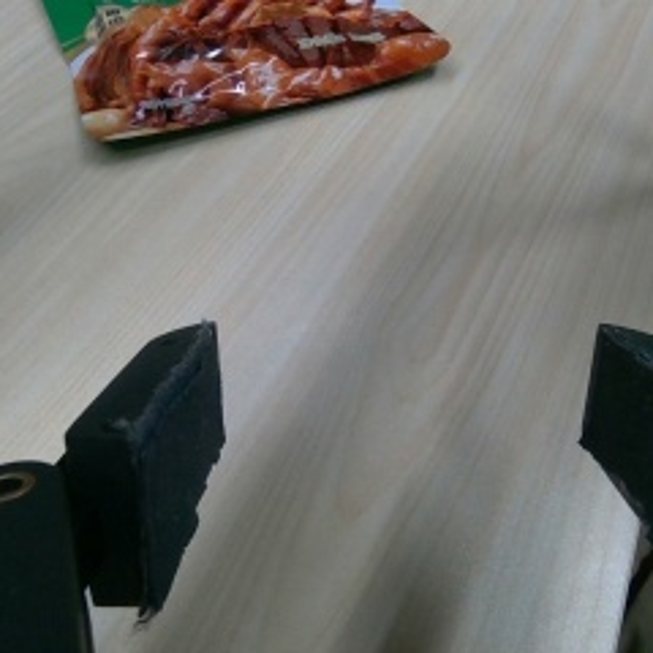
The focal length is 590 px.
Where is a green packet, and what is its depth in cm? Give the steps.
Position in the image: (183, 63)
Opposite edges: (72, 70), (414, 70)
Size in the image = 414 - 72 = 342 px
Real size ≈ 15.4 cm
Distance from the camera = focal length × real size / size in the image = 590 × 15.4 / 342 = 26.6 cm
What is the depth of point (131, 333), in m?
0.18
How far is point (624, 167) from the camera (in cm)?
23.3
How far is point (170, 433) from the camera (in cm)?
7.2
